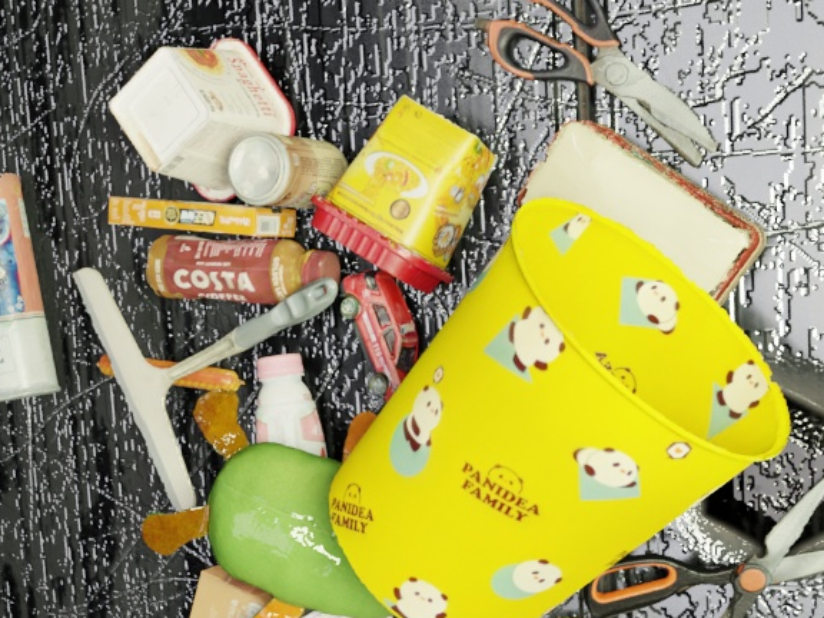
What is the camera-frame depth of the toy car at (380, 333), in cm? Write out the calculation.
Opposite edges: (346, 275), (400, 383)
Actual size across the line of sight ≈ 10.2 cm
Apparent size = sqrt((400 - 346)^2 + (383 - 275)^2) = 121 px
Focal length ≈ 1310 px
Distance = focal length * actual size / apparent size = 1310 * 10.2 / 121 = 110.4 cm
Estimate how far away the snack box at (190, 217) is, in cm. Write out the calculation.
Opposite edges: (108, 209), (296, 225)
Actual size across the line of sight ≈ 16.8 cm
Apparent size = sqrt((296 - 108)^2 + (225 - 209)^2) = 189 px
Distance = focal length * actual size / apparent size = 1310 * 16.8 / 189 = 116.4 cm
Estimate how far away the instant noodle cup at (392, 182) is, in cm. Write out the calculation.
Opposite edges: (450, 120), (369, 261)
Actual size across the line of sight ≈ 13.1 cm
Apparent size = sqrt((450 - 369)^2 + (261 - 120)^2) = 163 px
Distance = focal length * actual size / apparent size = 1310 * 13.1 / 163 = 105.3 cm
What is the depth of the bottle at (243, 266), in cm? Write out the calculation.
Opposite edges: (145, 266), (341, 273)
Actual size across the line of sight ≈ 17.3 cm
Apparent size = sqrt((341 - 145)^2 + (273 - 266)^2) = 196 px
Distance = focal length * actual size / apparent size = 1310 * 17.3 / 196 = 115.6 cm
